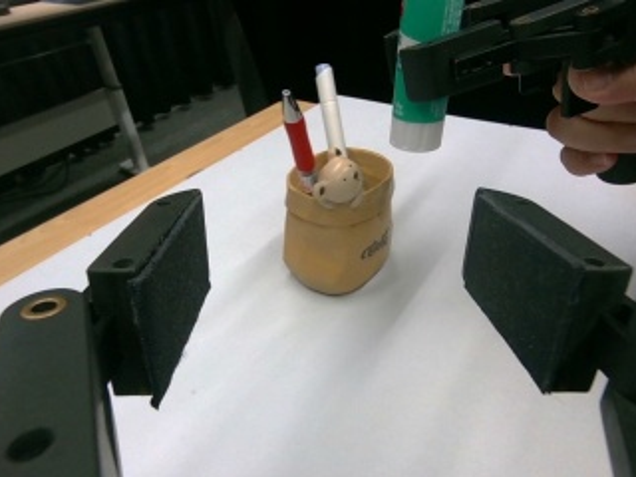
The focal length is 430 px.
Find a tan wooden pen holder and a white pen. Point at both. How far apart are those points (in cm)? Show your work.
Tan wooden pen holder: at (338, 235), depth ≈ 27.9 cm
White pen: at (326, 90), depth ≈ 31.1 cm
Gap in the image plane ≈ 10.5 cm
Depth gap = 31.1 − 27.9 = 3.2 cm
Straight-line distance = √(gap in the image plane² + depth gap²) = √(10.5² + 3.2²) = 11.0 cm
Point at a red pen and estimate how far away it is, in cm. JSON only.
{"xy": [295, 122], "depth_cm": 22.5}
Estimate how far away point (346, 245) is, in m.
0.283
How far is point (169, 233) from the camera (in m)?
0.089
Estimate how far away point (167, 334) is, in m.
0.085
